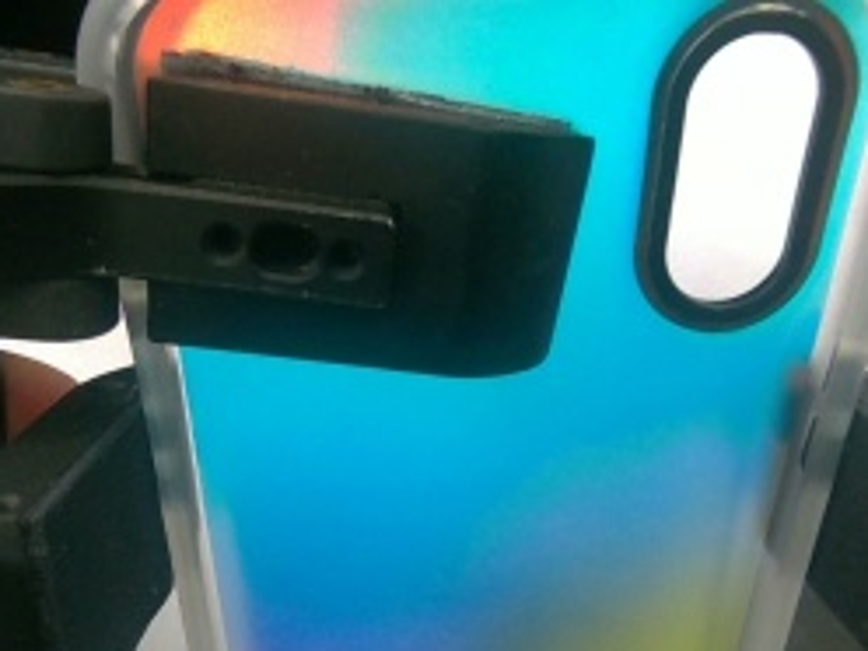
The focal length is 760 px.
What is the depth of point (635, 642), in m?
0.099
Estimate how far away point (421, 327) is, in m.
0.071
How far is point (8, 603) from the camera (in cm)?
6.7
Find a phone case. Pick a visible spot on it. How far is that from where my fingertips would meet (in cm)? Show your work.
Where the fingertips would meet: at (482, 464), depth ≈ 11.2 cm
Phone case: at (491, 561), depth ≈ 9.4 cm
Forward = object depth − fingertip depth = 9.4 − 11.2 = -1.8 cm
Right of the fingertips ≈ 0.0 cm
Down from the fingertips ≈ 1.1 cm
Total distance = √(forward² + right² + down²) = √((-1.8)² + 0.0² + 1.1²) = 2.1 cm
